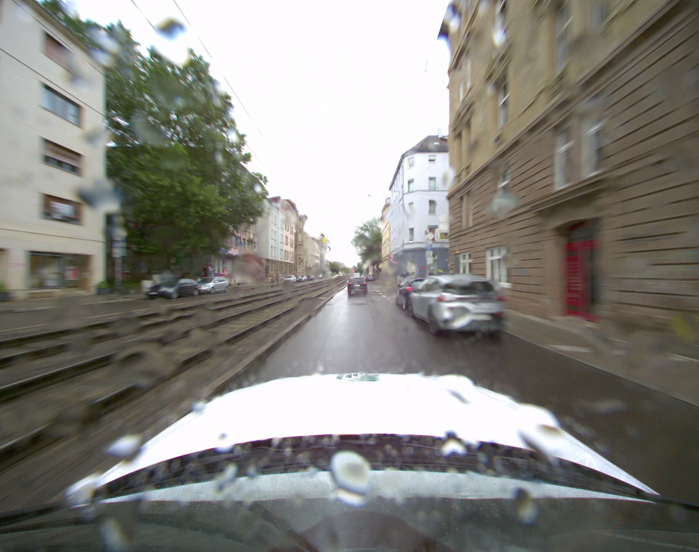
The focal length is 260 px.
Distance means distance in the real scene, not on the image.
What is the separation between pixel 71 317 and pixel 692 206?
59.3ft

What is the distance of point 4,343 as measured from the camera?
545 cm

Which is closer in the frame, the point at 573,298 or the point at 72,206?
the point at 573,298

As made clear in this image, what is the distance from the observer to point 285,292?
25.0 m

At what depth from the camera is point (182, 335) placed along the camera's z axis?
6468mm

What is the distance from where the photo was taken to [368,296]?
19720 mm

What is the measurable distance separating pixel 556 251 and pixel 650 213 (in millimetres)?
2856

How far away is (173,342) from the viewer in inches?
238

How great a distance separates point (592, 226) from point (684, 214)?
6.50 feet

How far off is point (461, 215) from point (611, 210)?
9.78 m

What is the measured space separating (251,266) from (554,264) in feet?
157

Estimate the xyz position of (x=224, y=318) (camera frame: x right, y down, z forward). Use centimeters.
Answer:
(-474, 160, 956)

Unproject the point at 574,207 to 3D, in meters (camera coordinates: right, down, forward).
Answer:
(6.07, -1.83, 7.22)

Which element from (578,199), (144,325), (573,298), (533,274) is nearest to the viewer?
(578,199)

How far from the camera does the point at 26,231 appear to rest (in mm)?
14640

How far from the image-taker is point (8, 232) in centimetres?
1390

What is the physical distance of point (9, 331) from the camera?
745 cm

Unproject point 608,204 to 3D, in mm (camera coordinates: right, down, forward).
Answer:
(6038, -1652, 6216)

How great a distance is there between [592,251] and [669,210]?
2.21 m

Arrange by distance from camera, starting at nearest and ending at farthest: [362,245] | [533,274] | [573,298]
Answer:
[573,298]
[533,274]
[362,245]

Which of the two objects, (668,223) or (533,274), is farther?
(533,274)

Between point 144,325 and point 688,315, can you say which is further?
point 144,325

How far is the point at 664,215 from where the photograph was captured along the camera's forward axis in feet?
16.9
